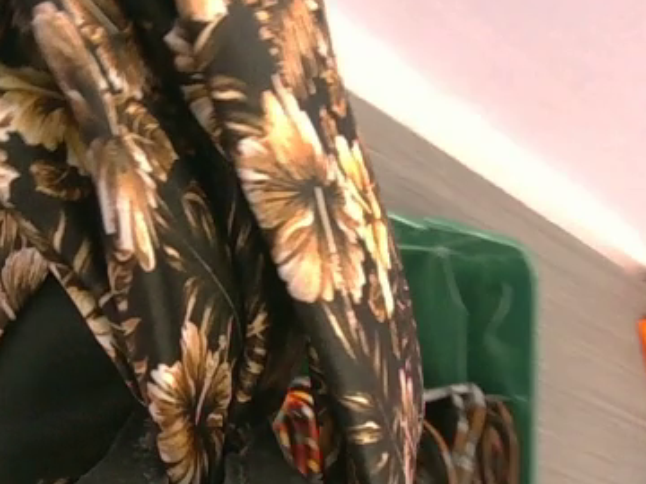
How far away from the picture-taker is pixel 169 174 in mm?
103

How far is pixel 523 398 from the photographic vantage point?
1.939ft

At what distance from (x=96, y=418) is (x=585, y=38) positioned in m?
0.539

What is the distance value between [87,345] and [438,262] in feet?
1.480

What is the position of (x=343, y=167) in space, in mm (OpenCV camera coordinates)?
(3, -11, 118)

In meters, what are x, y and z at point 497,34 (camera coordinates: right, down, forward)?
(0.123, -0.148, 0.602)

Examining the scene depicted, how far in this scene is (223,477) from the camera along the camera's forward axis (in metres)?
0.100

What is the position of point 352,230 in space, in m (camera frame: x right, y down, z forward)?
(0.004, -0.001, 0.116)

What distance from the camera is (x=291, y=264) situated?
10.3cm

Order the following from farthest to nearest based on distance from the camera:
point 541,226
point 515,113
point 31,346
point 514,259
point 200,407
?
point 541,226 → point 515,113 → point 514,259 → point 31,346 → point 200,407

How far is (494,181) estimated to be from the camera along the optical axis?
748 mm

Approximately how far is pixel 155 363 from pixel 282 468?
0.073 ft

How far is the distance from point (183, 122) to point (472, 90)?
58.7cm

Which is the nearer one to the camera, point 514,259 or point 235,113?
point 235,113

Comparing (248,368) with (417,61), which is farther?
(417,61)

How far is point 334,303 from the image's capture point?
0.107 meters

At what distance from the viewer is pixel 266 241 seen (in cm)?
10.2

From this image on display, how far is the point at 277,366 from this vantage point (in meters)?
0.113

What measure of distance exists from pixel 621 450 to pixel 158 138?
0.810 metres

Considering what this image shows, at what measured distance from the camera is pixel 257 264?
11.0 cm

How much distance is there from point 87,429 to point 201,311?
0.134 ft

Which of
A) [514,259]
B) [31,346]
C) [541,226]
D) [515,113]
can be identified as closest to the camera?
[31,346]
